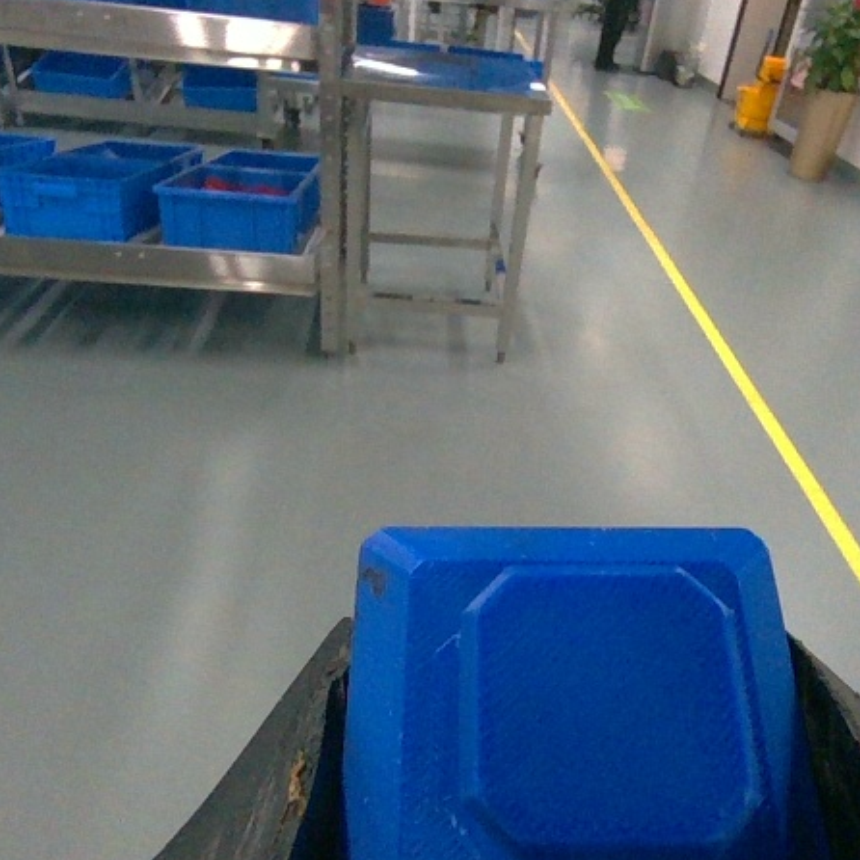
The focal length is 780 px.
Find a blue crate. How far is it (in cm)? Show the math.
Position in the image: (199, 216)
Endpoints: (161, 204), (302, 213)
Apparent size = √((302 - 161)² + (213 - 204)²) = 141 px
Actual size ≈ 34.4 cm
Distance from the camera = focal length × actual size / apparent size = 780 × 34.4 / 141 = 190.3 cm
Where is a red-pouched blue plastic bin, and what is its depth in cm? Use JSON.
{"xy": [83, 197], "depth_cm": 196.7}
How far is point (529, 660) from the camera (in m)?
0.073
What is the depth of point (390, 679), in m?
0.072
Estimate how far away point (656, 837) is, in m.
0.069
